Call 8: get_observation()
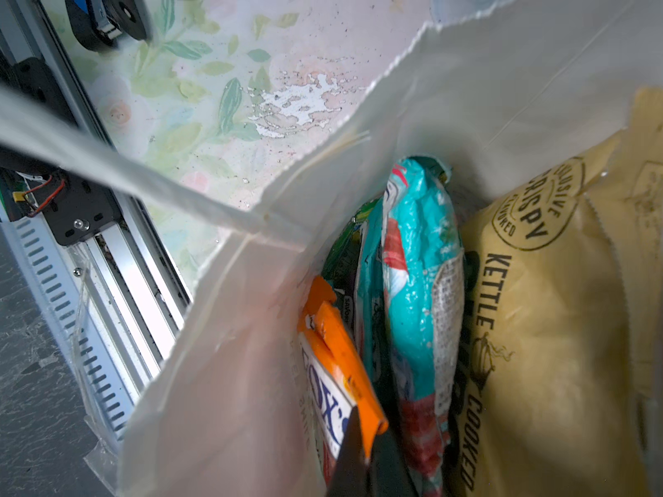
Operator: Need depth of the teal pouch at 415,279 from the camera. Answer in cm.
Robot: roughly 10.3 cm
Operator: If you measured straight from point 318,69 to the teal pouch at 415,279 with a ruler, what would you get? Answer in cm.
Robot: roughly 32.9 cm
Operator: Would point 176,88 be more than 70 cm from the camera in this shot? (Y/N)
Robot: N
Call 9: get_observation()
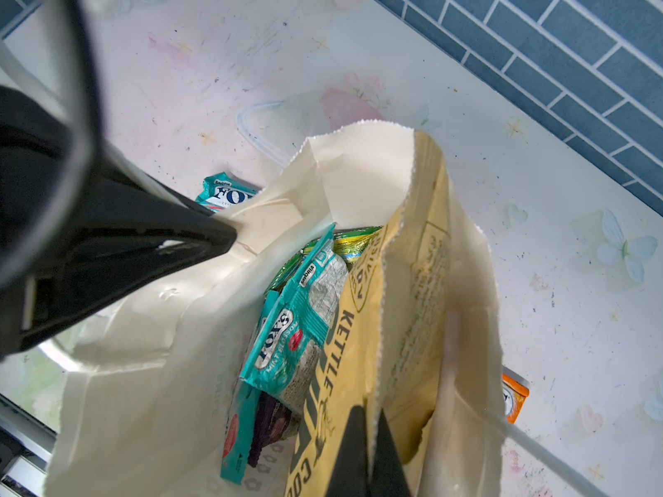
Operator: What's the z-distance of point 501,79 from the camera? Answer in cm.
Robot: roughly 44.6 cm
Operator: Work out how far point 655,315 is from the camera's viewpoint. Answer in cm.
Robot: roughly 38.2 cm
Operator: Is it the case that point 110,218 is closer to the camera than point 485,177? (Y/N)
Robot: Y
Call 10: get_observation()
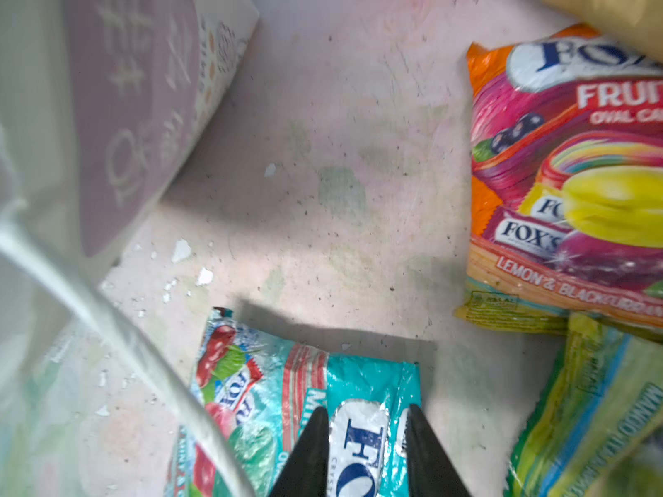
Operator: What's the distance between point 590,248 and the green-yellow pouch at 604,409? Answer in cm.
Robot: roughly 5.9 cm
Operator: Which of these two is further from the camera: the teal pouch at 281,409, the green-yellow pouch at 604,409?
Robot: the teal pouch
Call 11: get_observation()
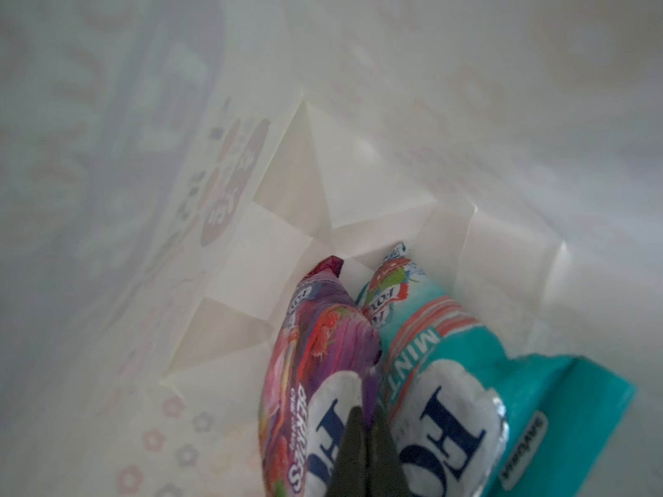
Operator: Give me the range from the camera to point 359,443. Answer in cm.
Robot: roughly 7.3 cm
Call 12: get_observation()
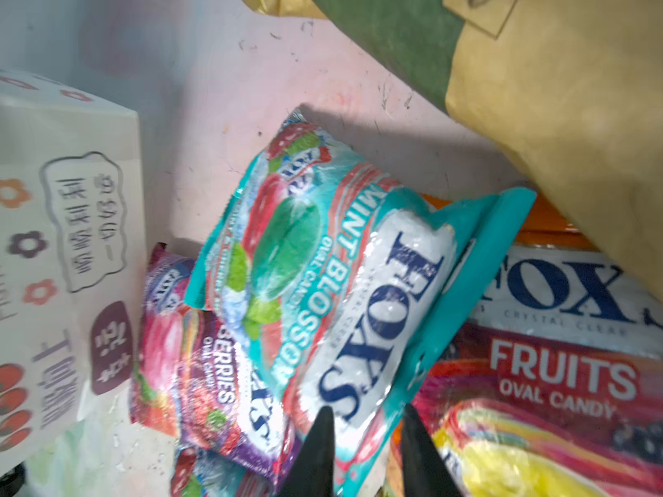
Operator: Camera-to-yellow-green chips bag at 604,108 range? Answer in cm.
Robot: roughly 5.7 cm
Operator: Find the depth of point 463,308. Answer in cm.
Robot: roughly 9.3 cm
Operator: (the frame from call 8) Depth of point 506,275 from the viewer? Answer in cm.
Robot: roughly 11.7 cm
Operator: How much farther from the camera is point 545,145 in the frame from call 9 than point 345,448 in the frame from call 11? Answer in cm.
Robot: 35.5 cm
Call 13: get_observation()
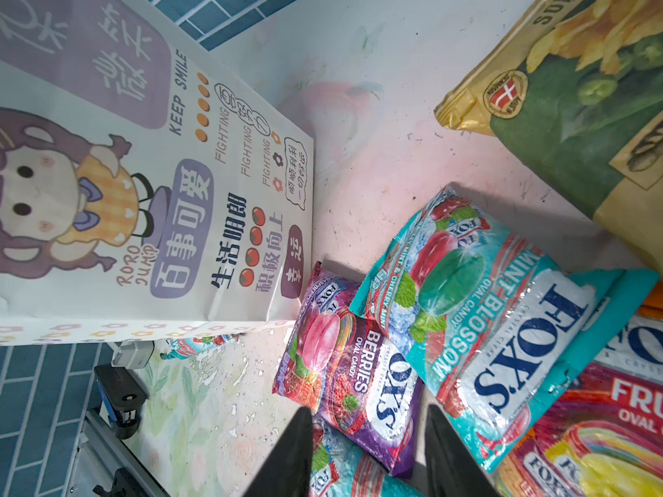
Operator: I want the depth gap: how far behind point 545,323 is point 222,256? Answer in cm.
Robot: roughly 9.0 cm
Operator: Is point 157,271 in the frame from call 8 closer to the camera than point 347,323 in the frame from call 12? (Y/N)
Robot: N
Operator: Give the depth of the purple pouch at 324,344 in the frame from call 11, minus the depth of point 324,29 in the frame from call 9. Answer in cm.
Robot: -33.5 cm
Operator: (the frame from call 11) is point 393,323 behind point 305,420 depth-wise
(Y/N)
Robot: Y
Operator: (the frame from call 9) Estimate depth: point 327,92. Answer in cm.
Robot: roughly 43.6 cm
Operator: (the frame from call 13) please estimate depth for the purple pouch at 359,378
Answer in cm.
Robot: roughly 23.2 cm
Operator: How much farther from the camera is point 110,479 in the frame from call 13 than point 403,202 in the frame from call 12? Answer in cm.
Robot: 40.9 cm
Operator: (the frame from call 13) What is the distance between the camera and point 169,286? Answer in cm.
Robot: roughly 20.2 cm
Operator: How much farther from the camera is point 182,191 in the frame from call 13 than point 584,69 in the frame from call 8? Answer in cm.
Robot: 12.9 cm
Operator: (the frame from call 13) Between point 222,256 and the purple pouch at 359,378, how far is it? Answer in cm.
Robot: roughly 14.5 cm
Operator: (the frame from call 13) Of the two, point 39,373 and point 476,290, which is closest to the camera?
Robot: point 476,290
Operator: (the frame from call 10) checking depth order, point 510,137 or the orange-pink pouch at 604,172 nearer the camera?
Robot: the orange-pink pouch at 604,172
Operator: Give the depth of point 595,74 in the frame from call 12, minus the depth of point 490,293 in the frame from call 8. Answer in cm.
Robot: -6.5 cm
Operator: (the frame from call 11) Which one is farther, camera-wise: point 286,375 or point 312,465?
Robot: point 286,375
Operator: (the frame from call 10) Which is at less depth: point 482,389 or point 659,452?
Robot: point 659,452
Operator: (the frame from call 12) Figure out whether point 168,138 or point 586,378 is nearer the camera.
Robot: point 586,378
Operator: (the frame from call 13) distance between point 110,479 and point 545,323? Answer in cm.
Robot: roughly 70.9 cm
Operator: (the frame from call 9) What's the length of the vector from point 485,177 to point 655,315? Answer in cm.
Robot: roughly 33.8 cm
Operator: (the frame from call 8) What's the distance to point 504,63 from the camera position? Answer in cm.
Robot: roughly 8.0 cm
